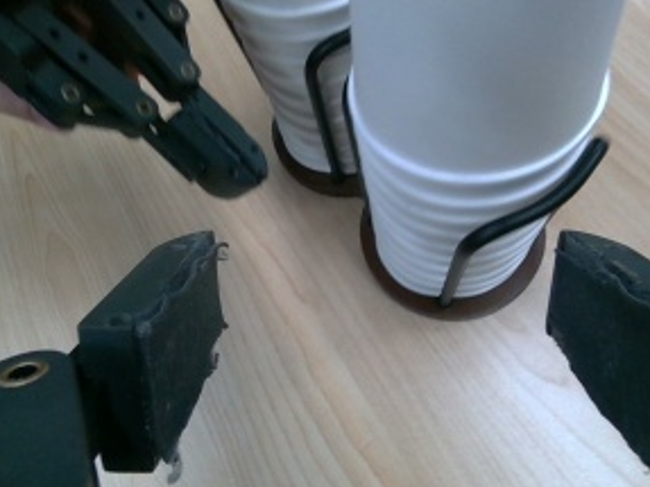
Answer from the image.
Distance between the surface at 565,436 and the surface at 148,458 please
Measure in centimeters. 23.8
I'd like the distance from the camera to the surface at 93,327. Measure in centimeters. 6.7
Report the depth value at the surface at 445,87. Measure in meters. 0.130
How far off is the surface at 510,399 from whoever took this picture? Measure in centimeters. 25.7
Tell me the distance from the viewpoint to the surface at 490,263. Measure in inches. 8.8
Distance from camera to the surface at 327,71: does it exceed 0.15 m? Yes.
